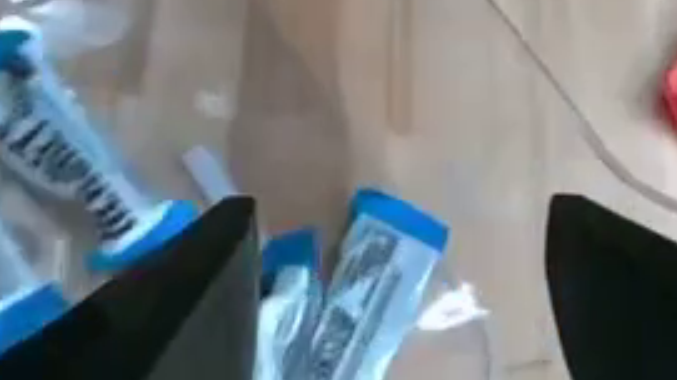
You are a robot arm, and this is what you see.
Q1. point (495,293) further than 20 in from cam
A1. no

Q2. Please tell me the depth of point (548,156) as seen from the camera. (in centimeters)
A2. 32.5 cm

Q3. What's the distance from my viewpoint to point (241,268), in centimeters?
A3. 9.2 cm

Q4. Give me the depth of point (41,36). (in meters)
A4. 0.256 m

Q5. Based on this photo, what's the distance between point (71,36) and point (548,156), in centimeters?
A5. 18.7 cm

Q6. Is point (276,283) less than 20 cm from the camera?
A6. no

